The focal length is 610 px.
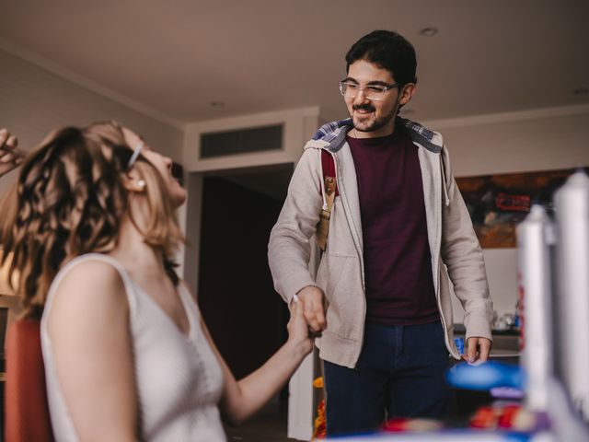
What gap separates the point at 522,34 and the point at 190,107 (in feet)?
8.98

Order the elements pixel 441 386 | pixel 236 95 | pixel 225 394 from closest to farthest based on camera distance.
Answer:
pixel 225 394 → pixel 441 386 → pixel 236 95

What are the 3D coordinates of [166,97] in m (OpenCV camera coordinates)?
(-1.06, -1.02, 4.99)

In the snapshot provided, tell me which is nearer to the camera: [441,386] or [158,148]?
[441,386]

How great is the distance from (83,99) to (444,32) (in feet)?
8.97

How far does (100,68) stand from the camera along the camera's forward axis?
445cm

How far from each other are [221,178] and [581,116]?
3.50 metres

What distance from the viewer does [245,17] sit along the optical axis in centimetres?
362

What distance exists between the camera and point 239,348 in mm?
6723

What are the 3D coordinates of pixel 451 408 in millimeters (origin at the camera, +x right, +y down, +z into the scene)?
(437, 521, 1690)

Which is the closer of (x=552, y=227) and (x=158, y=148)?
(x=552, y=227)

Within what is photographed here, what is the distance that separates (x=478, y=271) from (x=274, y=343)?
615 centimetres

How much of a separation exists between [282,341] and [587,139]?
447 cm

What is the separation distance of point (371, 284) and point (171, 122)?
4.30 meters

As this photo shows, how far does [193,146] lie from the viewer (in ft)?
18.7

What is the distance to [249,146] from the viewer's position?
539 cm

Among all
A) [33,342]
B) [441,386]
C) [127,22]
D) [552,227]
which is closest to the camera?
[552,227]

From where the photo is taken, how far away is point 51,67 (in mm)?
4406

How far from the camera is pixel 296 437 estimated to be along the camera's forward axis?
491cm

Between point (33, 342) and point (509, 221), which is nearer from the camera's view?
point (33, 342)

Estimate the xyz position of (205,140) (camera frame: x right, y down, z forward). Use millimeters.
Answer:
(-824, -747, 5633)

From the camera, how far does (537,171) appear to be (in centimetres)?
499

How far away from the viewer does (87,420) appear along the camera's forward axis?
0.79m
